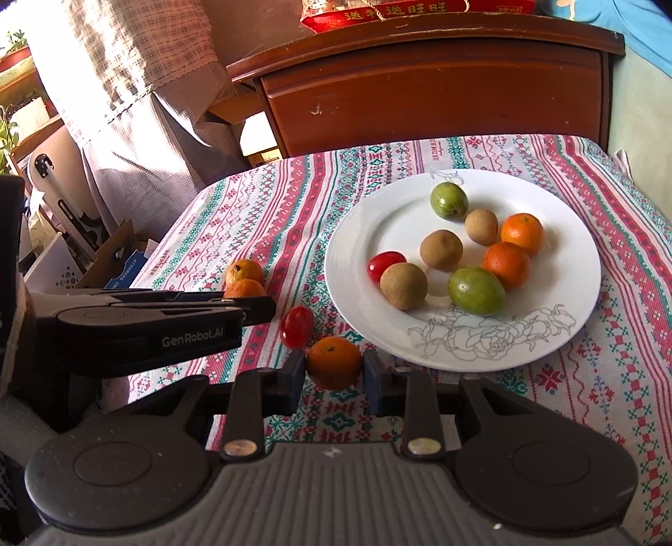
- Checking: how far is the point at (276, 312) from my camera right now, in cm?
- 22.7 cm.
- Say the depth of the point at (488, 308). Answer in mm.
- 156 mm.
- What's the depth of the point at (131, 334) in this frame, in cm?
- 9.9 cm.
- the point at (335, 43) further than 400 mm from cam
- No.
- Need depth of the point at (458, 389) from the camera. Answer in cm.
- 8.4 cm.
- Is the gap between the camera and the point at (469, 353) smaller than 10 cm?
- No.
